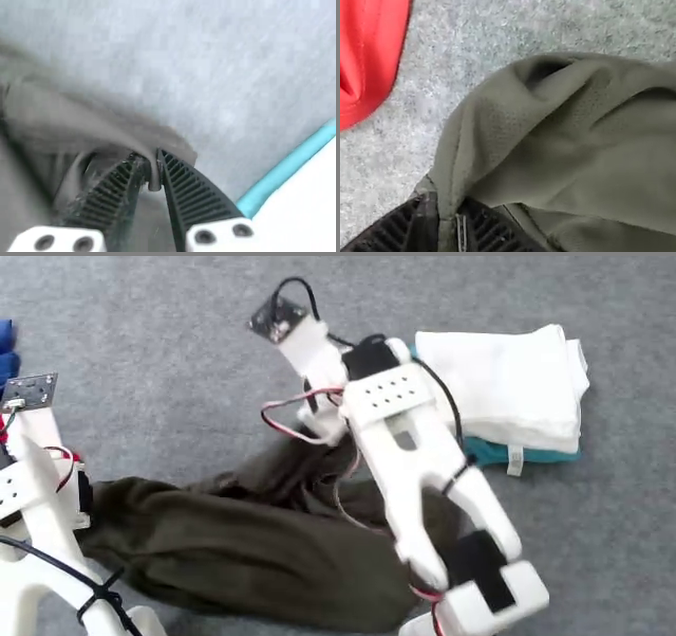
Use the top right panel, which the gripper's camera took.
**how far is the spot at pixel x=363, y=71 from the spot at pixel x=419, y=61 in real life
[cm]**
About 2.5 cm.

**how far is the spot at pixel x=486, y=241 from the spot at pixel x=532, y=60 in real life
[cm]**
About 7.9 cm.

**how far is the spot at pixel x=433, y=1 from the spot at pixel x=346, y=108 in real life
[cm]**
About 5.4 cm.

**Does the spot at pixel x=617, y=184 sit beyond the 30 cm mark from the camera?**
No.

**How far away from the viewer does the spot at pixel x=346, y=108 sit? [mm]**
About 152 mm.

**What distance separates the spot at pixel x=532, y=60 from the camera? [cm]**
About 16.0 cm.

